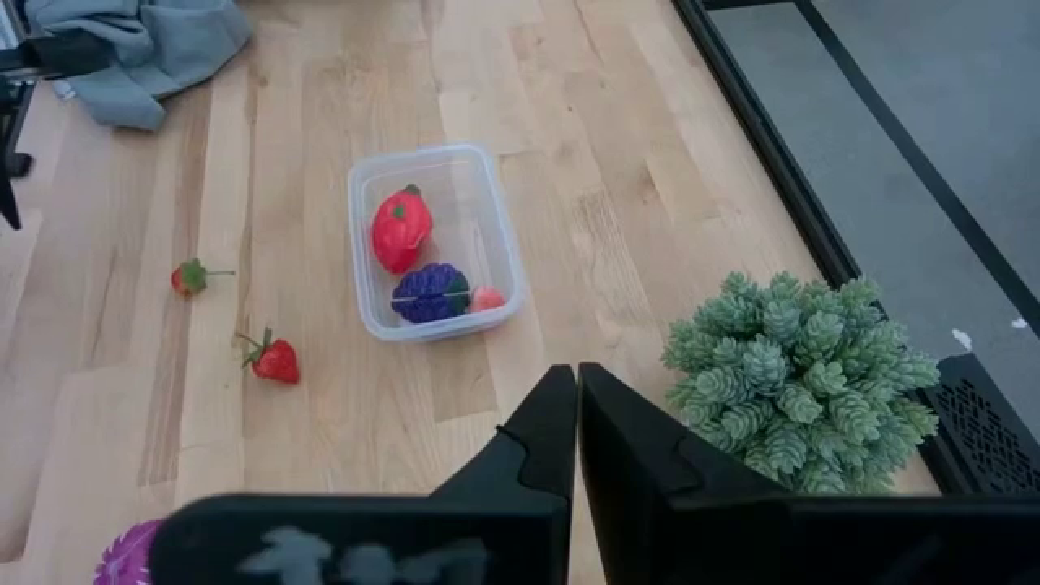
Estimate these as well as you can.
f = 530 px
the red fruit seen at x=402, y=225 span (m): 0.07
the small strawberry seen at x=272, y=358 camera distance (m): 0.39
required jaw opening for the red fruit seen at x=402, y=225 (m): 0.04
